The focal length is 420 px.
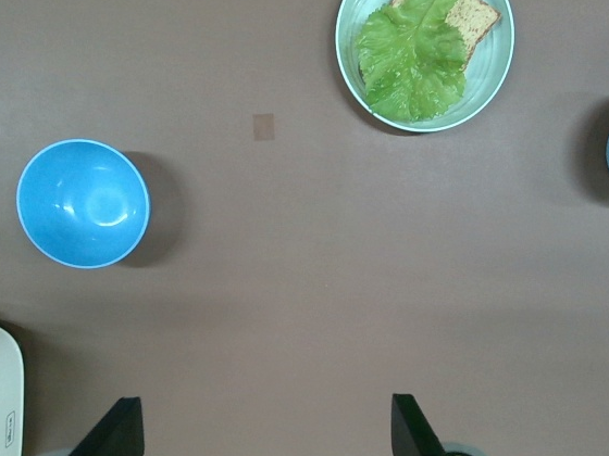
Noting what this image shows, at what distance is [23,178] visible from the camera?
42.0 centimetres

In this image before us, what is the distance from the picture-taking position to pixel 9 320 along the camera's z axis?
1.612ft

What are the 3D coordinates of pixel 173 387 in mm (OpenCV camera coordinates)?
(-163, 198, 512)

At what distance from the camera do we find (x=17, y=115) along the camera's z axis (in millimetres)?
469

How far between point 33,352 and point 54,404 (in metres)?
0.071

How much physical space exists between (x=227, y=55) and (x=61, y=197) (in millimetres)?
245

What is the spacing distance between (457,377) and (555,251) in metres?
0.199

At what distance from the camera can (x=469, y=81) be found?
0.486 metres

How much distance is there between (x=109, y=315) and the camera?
499 millimetres

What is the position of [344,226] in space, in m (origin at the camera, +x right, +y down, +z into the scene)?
(0.047, -0.002, 0.504)

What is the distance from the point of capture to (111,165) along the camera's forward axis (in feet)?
1.537

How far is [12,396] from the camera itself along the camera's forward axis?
46.6 centimetres

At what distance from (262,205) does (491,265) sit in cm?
28.9

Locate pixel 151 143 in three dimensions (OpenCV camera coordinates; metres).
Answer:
(-0.175, -0.096, 0.482)

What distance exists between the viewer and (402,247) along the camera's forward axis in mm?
511

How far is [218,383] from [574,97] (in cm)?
55.1

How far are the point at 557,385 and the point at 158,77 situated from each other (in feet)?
2.046

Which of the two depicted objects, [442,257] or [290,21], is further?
[442,257]

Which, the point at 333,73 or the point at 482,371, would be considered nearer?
the point at 333,73

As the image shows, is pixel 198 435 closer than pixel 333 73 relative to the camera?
No

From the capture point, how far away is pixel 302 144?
1.613ft
